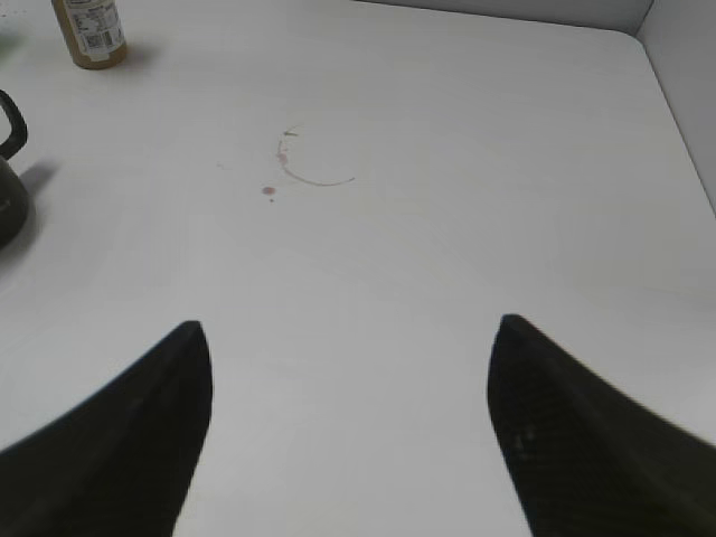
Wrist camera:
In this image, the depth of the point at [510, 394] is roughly eleven centimetres.
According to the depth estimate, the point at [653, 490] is six centimetres from the camera.
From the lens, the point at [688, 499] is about six centimetres away.
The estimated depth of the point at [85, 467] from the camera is seven centimetres.
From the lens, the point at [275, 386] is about thirty-four centimetres away.
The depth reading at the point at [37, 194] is forty-two centimetres.
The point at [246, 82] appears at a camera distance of fifty-two centimetres.
